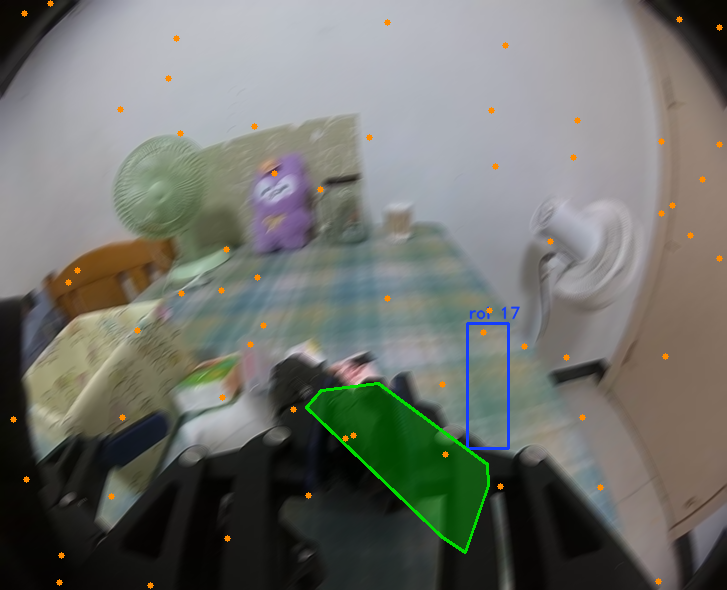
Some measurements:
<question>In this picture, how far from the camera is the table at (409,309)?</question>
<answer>approx. 33.0cm</answer>
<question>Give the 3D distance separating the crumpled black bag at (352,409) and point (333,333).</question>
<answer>approx. 21.8cm</answer>
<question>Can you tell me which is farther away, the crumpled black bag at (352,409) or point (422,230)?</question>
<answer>point (422,230)</answer>
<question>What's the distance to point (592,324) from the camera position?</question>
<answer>approx. 81.4cm</answer>
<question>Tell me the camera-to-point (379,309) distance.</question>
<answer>approx. 33.8cm</answer>
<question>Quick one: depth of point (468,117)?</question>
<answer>approx. 49.9cm</answer>
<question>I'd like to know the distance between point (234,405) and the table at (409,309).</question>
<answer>approx. 22.0cm</answer>
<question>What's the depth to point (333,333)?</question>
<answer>approx. 30.6cm</answer>
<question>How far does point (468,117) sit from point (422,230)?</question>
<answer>approx. 30.7cm</answer>
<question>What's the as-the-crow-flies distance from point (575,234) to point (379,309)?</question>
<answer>approx. 47.6cm</answer>
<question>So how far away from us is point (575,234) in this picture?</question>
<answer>approx. 44.7cm</answer>
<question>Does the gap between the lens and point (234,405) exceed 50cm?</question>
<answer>no</answer>
